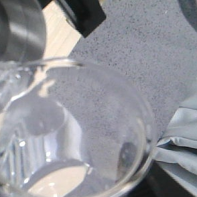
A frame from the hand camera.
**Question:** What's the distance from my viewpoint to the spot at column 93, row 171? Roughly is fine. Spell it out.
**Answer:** one hundred thirteen millimetres

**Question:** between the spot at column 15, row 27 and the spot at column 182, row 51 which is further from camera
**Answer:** the spot at column 182, row 51

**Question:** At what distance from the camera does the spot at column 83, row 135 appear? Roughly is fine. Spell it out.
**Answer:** one hundred twenty-eight millimetres

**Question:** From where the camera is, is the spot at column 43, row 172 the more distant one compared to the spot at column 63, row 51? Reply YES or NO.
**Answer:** NO

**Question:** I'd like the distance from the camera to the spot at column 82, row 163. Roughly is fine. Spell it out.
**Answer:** one hundred thirty-five millimetres

